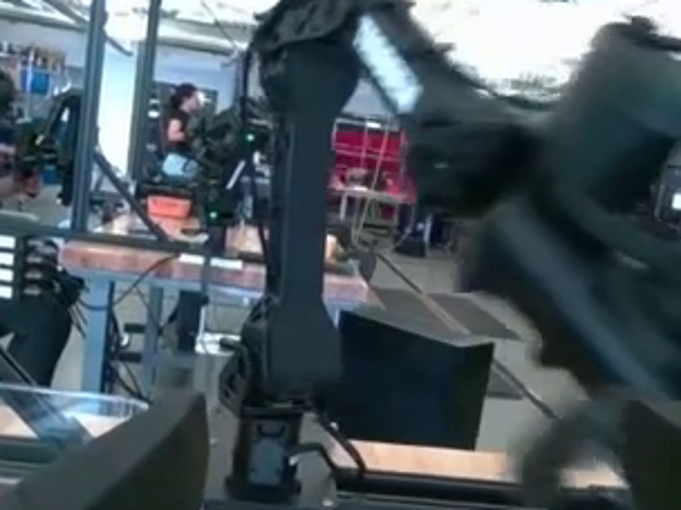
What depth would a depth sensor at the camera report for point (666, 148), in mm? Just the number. 303
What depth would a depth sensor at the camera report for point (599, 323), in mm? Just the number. 314
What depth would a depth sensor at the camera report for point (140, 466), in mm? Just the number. 78
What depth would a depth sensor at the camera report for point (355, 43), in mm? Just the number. 551
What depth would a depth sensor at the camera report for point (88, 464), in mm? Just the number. 78
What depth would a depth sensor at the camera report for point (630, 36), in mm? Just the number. 325
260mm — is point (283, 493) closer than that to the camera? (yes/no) no
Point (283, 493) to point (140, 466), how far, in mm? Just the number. 551
